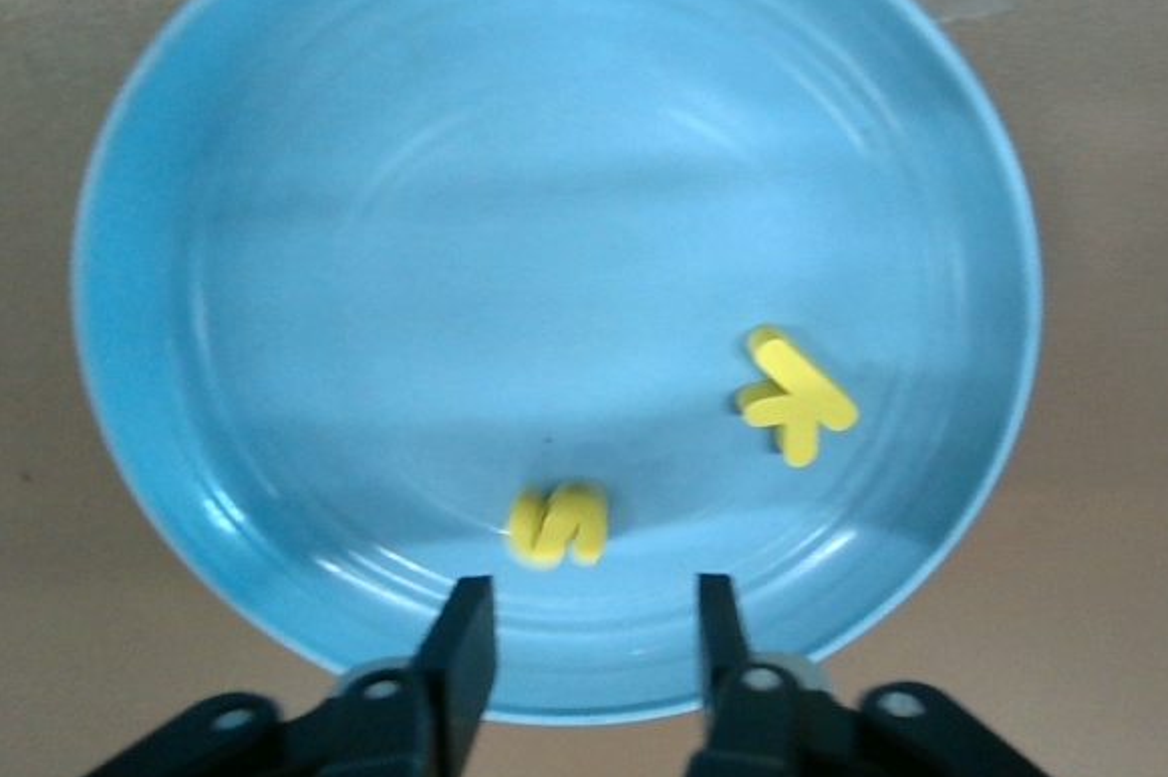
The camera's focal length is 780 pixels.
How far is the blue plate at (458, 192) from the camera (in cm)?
15.5
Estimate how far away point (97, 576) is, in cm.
20.9
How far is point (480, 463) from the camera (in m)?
0.193
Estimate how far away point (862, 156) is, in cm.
16.2
